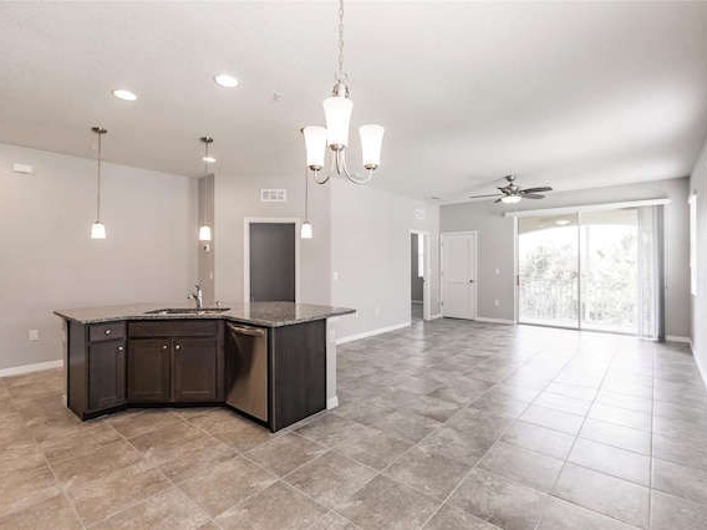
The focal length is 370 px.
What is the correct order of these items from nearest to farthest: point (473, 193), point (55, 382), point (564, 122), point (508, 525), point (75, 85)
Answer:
point (508, 525)
point (75, 85)
point (564, 122)
point (55, 382)
point (473, 193)

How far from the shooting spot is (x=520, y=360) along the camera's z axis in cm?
510

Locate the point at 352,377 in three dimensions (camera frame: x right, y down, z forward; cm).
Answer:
(0, 135, 444)

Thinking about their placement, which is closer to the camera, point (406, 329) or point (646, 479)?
point (646, 479)

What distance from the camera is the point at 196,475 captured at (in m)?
2.43

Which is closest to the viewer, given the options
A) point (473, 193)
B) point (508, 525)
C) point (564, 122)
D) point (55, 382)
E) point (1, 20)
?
point (508, 525)

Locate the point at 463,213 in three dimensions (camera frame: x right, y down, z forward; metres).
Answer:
(2.59, -1.20, 8.62)

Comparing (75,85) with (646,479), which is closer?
(646,479)

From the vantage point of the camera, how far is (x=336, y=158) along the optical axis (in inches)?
82.3

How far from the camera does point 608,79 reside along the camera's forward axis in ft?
9.31

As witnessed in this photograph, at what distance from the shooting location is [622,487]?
223cm

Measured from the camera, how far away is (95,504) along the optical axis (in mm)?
2153

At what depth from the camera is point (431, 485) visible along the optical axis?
2.28 m

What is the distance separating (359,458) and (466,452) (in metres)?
0.78

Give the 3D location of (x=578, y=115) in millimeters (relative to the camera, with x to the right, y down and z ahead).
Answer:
(2170, -1444, 3524)

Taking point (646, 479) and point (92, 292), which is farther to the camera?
point (92, 292)

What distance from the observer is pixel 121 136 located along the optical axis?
4.23 m

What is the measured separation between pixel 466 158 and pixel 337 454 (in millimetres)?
3986

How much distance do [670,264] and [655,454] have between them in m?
5.03

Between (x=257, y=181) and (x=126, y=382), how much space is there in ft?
11.3

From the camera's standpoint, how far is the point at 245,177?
590 centimetres

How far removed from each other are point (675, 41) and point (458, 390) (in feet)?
11.0

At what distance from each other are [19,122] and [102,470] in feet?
11.7
